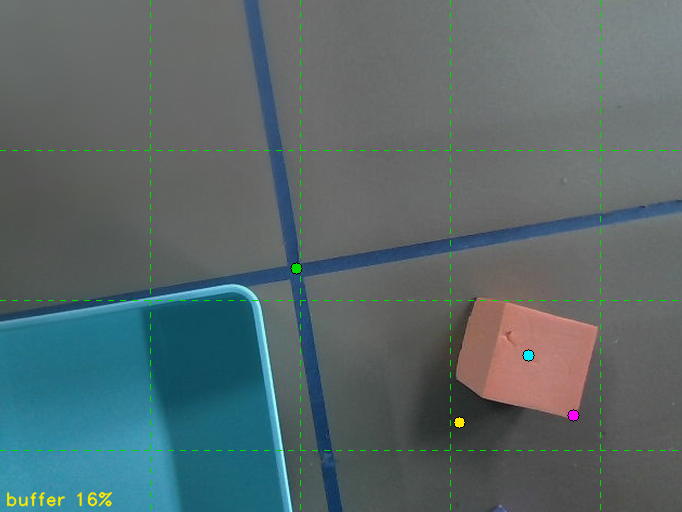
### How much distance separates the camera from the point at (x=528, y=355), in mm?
The point at (x=528, y=355) has a depth from the camera of 312 millimetres.

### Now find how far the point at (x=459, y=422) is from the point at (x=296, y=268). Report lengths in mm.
The real-world distance between the point at (x=296, y=268) and the point at (x=459, y=422) is approximately 164 millimetres.

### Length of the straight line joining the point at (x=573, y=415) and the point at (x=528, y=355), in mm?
Taking depth into account, the point at (x=573, y=415) and the point at (x=528, y=355) are 47 millimetres apart.

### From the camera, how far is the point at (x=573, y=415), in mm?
The z-distance from the camera to the point at (x=573, y=415) is 314 millimetres.

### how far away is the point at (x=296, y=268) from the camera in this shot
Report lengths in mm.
The camera sees the point at (x=296, y=268) at a depth of 358 millimetres.

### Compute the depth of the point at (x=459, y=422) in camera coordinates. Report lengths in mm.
The point at (x=459, y=422) has a depth from the camera of 369 millimetres.

